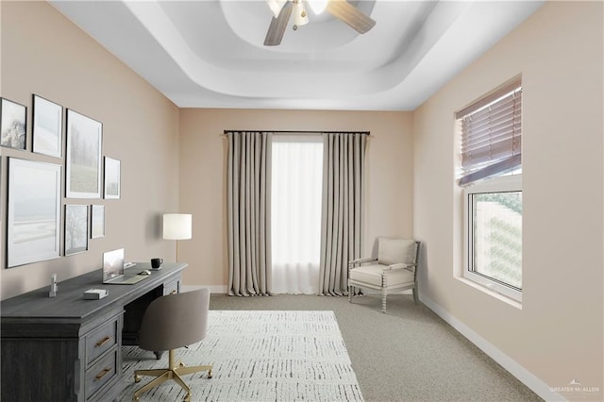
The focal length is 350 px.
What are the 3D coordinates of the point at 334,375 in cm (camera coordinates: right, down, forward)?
(25, 134, 273)

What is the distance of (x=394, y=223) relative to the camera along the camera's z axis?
17.1ft

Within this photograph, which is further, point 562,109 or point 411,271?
point 411,271

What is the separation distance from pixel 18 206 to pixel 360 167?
398 cm

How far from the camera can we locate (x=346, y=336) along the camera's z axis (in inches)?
138

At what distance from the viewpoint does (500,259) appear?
3160 mm

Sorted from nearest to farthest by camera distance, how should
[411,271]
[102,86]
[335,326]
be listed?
[102,86]
[335,326]
[411,271]

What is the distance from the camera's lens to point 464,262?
3.76 metres

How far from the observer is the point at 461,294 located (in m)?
3.62

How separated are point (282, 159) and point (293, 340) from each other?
8.59 ft

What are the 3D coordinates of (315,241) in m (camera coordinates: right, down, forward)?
(0.20, 0.59, 5.17)

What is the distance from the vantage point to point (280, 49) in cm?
389

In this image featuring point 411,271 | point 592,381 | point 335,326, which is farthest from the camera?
point 411,271

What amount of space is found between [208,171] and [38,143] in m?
2.87

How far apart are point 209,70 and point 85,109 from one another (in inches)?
69.2

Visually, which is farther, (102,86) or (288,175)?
(288,175)

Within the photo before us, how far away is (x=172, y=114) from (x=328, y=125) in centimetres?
220

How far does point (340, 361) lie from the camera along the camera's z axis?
9.67 feet

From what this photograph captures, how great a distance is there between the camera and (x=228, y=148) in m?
5.11

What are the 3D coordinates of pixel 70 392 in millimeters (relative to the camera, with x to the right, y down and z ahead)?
(-1138, 939, 1735)

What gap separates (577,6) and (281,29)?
1.80 meters

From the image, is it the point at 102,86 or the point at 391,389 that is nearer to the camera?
the point at 391,389

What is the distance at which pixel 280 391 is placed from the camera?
2494 millimetres
